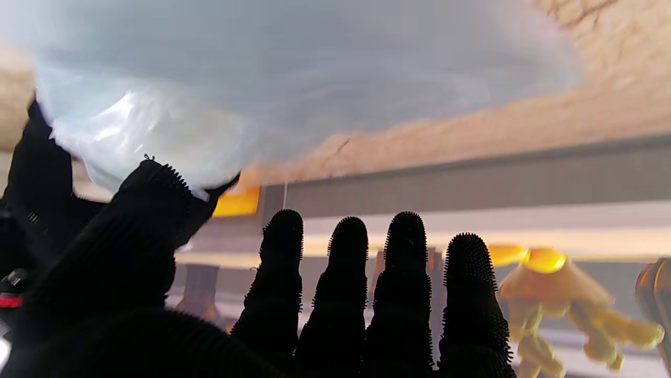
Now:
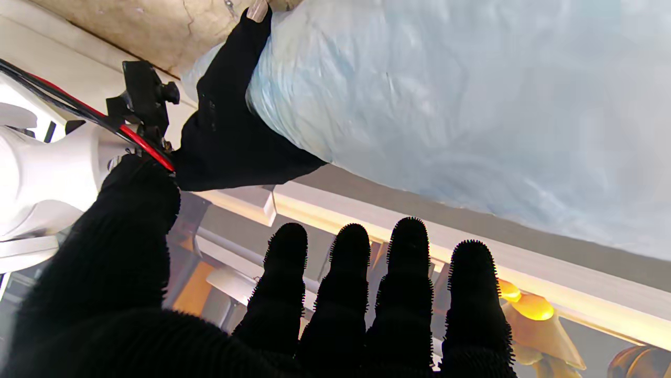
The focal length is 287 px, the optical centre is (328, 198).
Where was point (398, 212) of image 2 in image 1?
[391, 215]
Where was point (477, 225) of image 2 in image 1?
[466, 202]
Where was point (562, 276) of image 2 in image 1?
[559, 222]
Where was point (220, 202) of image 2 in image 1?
[228, 263]
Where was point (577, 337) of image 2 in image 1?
[596, 273]
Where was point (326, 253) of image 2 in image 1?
hidden
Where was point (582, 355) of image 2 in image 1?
[606, 289]
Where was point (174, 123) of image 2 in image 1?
hidden
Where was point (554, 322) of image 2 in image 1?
[569, 266]
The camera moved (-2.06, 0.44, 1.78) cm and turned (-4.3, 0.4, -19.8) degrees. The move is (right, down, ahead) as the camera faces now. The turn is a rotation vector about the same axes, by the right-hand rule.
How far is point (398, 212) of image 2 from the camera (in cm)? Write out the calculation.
Same point in image 1: (391, 215)
Lens distortion: small
Without the rotation = (391, 215) rotated by (4.3, -0.4, 19.8) degrees = (383, 214)
Disparity in x = 383 − 398 = -15 px
Pixels from centre = 383 − 328 = 55 px
Depth = (focal length × move right − pixels from centre × move ahead) ÷ disparity = (287 × (-2.06) − 55 × 1.78) ÷ (-15) = (-591.22 − 97.9) ÷ (-15) = -689.12 ÷ (-15) = 45.9 cm
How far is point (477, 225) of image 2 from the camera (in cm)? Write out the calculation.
Same point in image 1: (466, 202)
Lens distortion: small
Without the rotation = (466, 202) rotated by (4.3, -0.4, 19.8) degrees = (457, 227)
Disparity in x = 457 − 477 = -20 px
Pixels from centre = 457 − 328 = 129 px
Depth = (focal length × move right − pixels from centre × move ahead) ÷ disparity = (287 × (-2.06) − 129 × 1.78) ÷ (-20) = (-591.22 − 229.62) ÷ (-20) = -820.84 ÷ (-20) = 41.0 cm
